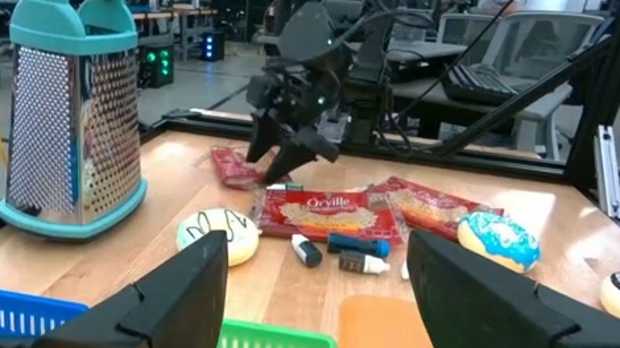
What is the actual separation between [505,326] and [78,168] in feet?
1.332

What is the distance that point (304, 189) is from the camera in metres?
0.588

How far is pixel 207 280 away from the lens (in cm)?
8.4

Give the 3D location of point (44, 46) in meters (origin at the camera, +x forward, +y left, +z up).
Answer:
(0.347, 0.228, 0.109)

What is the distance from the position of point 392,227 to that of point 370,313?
0.708 feet

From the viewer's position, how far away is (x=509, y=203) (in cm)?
64.3

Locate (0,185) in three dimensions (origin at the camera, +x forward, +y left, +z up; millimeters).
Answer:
(2287, 1760, -65)

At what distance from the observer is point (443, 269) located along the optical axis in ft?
0.296

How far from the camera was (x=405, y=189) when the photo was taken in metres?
0.603

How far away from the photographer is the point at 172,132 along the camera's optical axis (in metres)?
0.783

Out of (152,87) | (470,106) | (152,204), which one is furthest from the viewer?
(152,87)

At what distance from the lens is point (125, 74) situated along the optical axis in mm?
426

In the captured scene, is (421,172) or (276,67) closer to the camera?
(276,67)

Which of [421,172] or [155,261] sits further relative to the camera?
[421,172]

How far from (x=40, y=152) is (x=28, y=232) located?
0.272 ft

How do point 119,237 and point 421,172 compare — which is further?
point 421,172

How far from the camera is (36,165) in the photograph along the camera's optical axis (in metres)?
0.387

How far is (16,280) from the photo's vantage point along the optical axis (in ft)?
1.176

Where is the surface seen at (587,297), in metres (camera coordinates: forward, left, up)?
(0.443, -0.274, -0.122)

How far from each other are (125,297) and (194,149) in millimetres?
668

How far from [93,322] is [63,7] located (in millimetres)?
369

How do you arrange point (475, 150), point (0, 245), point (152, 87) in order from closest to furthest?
point (0, 245)
point (475, 150)
point (152, 87)

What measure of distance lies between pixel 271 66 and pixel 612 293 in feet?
1.398
